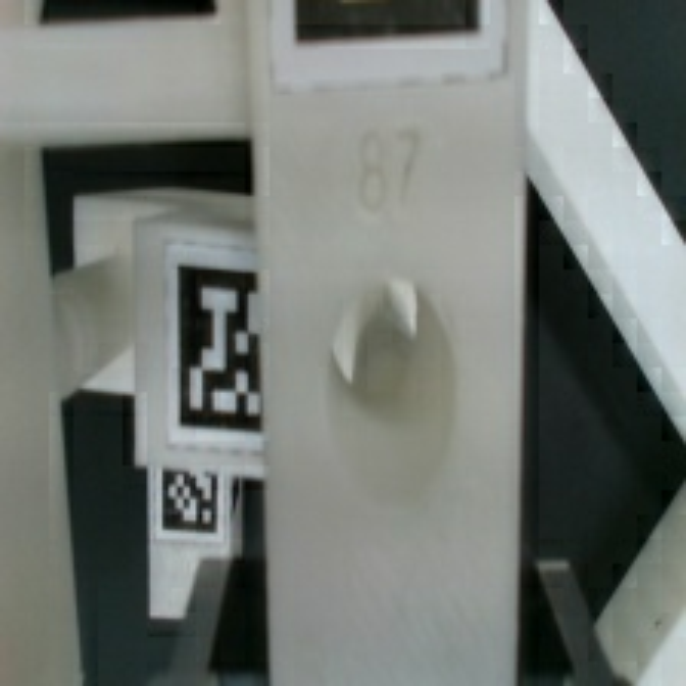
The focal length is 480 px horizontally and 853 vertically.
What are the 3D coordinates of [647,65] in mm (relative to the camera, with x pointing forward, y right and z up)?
(188, 117, 59)

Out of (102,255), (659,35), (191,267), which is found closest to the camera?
(191,267)

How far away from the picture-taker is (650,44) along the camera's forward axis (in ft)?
0.615

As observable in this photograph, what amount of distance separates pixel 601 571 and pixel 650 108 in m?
0.110

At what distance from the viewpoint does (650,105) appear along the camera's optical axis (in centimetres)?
19.0

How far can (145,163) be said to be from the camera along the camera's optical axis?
20.0cm

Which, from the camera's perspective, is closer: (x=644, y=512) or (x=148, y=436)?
(x=148, y=436)

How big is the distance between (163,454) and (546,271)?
6.10 inches

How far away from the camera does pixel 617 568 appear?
210 millimetres

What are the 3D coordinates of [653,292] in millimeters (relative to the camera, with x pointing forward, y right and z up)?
(168, 106, 9)

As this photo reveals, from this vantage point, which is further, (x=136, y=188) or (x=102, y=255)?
(x=136, y=188)

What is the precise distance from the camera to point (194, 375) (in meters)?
0.105

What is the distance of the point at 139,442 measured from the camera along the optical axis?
0.107 metres

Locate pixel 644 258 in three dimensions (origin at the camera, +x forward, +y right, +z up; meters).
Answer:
(0.166, 0.102, 0.015)

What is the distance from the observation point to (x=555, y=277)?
0.198 m

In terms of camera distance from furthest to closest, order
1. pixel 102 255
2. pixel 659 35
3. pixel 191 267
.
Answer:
pixel 659 35
pixel 102 255
pixel 191 267

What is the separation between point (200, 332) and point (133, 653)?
161 millimetres

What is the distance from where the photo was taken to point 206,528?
0.597ft

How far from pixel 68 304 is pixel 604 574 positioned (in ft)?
0.690

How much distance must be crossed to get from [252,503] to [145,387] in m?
0.113

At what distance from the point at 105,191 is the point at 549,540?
206mm

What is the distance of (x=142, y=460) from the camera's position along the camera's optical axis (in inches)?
4.22

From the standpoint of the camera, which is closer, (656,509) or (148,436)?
(148,436)
